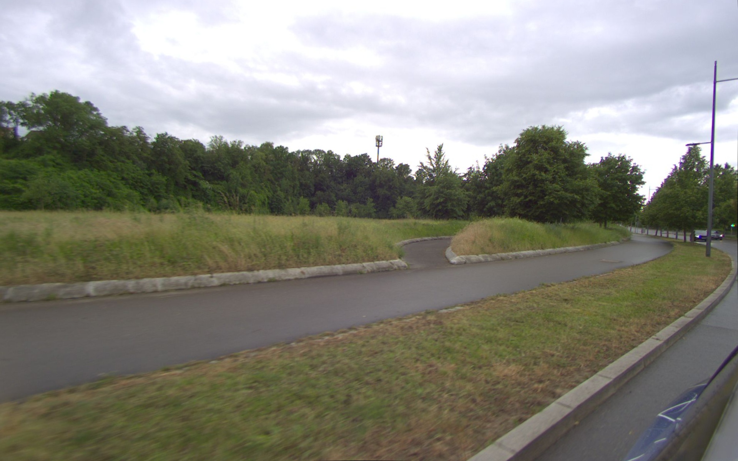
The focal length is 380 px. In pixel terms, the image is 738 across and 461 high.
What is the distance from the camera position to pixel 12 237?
6.84m

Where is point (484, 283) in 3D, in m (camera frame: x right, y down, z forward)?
(2.76, 1.26, 8.76)

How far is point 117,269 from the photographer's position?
694 cm

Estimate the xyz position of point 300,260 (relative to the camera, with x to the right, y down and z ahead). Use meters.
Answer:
(-1.51, 0.80, 9.15)

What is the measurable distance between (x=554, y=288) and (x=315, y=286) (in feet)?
16.7

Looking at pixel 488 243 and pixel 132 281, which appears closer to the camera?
pixel 132 281

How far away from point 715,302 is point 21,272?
12.5m

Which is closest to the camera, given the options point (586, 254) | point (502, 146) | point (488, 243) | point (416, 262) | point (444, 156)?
point (416, 262)

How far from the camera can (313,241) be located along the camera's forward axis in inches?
392

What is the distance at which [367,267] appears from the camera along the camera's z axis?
9.96m

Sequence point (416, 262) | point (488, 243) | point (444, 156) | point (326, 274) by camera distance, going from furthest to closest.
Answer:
1. point (444, 156)
2. point (488, 243)
3. point (416, 262)
4. point (326, 274)

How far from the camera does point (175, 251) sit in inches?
306

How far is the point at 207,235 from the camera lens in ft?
28.3

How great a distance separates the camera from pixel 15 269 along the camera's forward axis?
20.6ft

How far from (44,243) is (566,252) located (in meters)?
18.9

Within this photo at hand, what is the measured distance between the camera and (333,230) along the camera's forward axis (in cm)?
1096

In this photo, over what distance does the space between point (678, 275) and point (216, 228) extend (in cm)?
1303

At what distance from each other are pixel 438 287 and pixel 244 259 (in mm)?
4235

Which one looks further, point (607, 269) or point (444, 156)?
point (444, 156)

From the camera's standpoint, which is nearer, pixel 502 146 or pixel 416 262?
pixel 416 262

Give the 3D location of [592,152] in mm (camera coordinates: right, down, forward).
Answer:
(16348, -5072, 27274)

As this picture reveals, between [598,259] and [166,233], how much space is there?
15.2 meters

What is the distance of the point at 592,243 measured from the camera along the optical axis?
23429 millimetres
